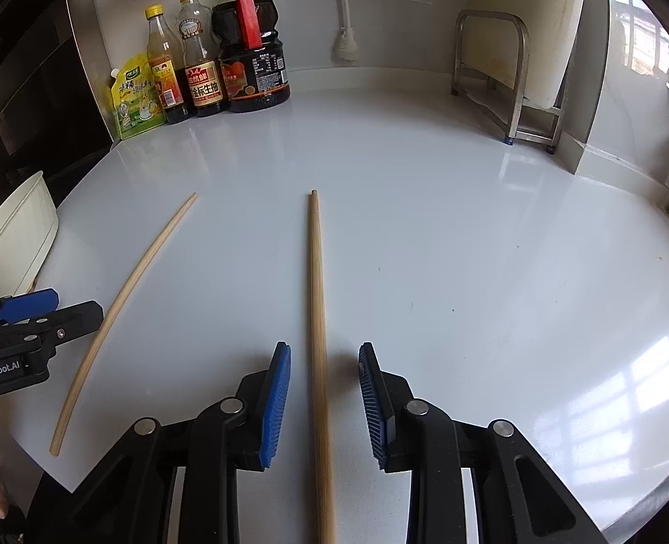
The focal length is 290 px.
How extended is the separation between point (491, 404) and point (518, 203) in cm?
17.1

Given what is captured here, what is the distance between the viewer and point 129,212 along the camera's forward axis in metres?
0.233

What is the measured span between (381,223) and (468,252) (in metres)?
0.060

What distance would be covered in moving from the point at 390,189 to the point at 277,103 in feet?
0.956

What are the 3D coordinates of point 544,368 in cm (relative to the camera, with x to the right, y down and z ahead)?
(11.1, 4.8, 11.4)

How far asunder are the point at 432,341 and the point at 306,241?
0.320 ft

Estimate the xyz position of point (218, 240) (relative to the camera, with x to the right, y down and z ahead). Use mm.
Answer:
(-81, -23, 188)

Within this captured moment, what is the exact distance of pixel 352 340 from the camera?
0.443ft

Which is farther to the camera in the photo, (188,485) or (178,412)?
(178,412)

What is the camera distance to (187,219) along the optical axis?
0.209 m

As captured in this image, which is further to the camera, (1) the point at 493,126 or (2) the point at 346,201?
(1) the point at 493,126

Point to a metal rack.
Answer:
(508,63)

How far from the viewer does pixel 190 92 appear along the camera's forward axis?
38.3cm

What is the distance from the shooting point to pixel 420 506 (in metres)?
0.043

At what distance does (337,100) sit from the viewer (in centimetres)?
37.6

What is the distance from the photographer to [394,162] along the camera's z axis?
23.9 cm

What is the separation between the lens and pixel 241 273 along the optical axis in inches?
6.58

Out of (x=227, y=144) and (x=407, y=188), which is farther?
(x=227, y=144)
